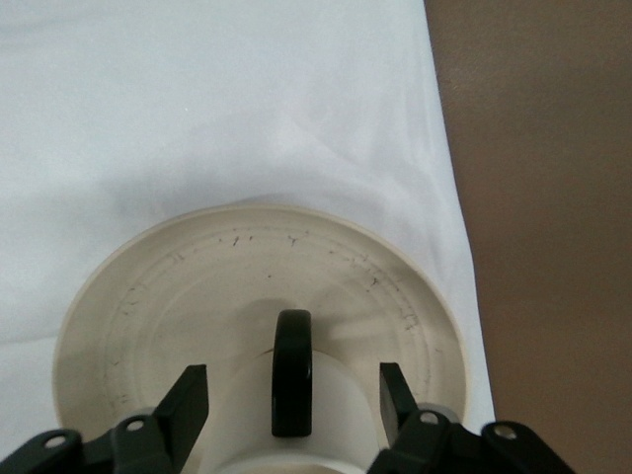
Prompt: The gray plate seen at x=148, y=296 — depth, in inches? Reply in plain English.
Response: Relative to the camera, the gray plate seen at x=148, y=296 sits at a depth of 9 in.

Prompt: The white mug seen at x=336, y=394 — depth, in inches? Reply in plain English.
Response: Relative to the camera, the white mug seen at x=336, y=394 sits at a depth of 8 in.

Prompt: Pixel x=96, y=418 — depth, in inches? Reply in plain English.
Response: Relative to the camera, pixel x=96, y=418 sits at a depth of 9 in.

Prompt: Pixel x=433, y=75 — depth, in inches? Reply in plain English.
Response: Relative to the camera, pixel x=433, y=75 sits at a depth of 8 in.

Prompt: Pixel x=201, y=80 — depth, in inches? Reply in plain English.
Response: Relative to the camera, pixel x=201, y=80 sits at a depth of 8 in.

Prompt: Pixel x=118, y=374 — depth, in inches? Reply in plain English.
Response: Relative to the camera, pixel x=118, y=374 sits at a depth of 9 in.

